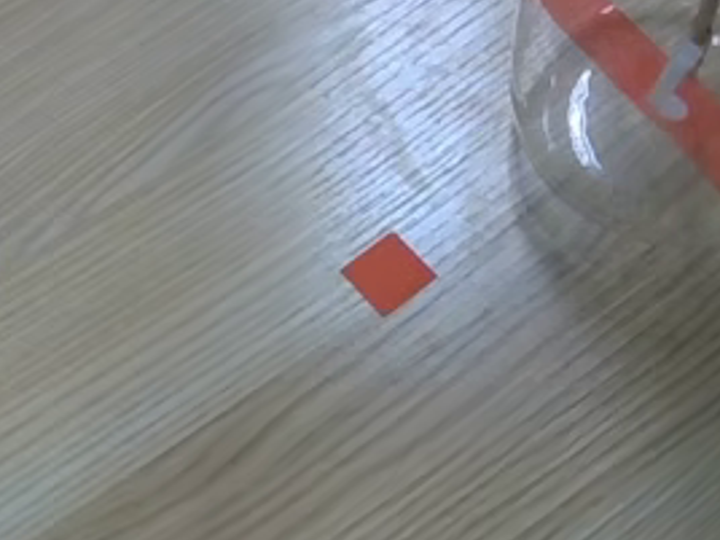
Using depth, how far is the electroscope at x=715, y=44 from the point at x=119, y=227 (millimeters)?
178 mm.
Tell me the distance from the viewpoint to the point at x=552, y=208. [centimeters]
31.0 cm.
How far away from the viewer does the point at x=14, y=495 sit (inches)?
11.6 in.
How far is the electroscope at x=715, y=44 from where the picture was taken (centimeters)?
24.0 cm.
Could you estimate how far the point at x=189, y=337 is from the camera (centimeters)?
30.6 cm.
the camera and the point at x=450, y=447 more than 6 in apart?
Yes.
